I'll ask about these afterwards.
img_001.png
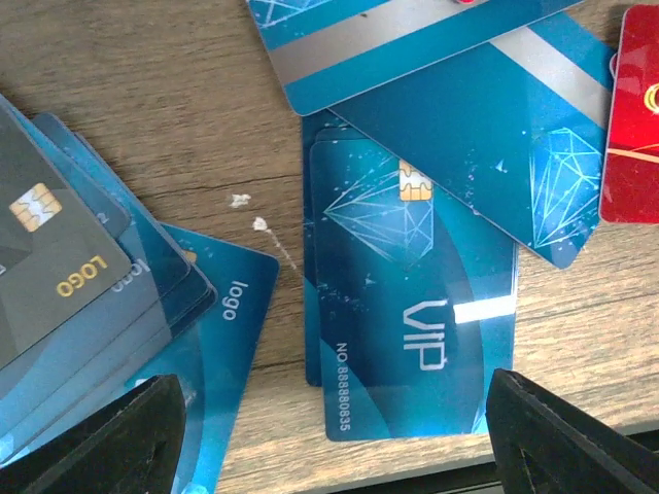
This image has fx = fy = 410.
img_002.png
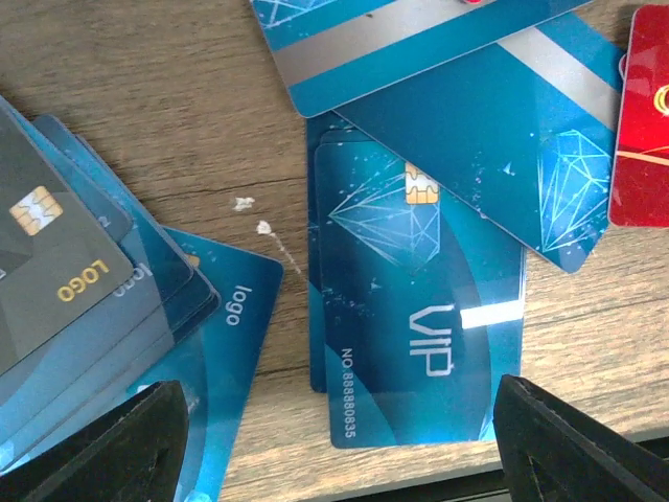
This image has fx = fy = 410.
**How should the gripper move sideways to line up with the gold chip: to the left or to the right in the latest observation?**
Left

